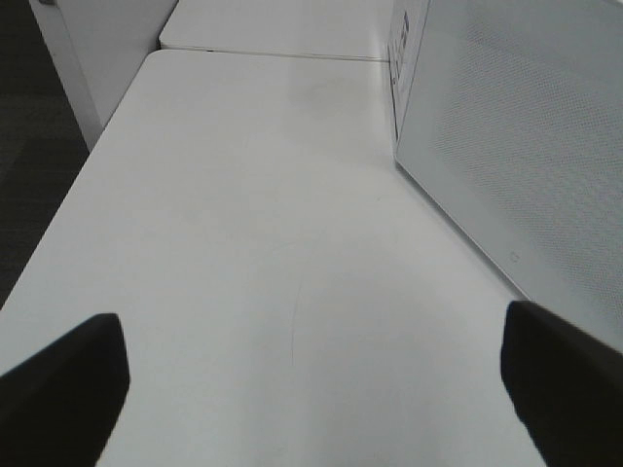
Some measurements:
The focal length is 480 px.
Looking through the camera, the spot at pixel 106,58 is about 56 centimeters away.
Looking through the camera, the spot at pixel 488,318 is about 40 centimeters away.
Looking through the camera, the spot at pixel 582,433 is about 9 centimeters away.
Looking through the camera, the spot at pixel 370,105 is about 60 centimeters away.
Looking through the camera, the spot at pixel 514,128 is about 37 centimeters away.
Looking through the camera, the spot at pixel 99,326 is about 11 centimeters away.
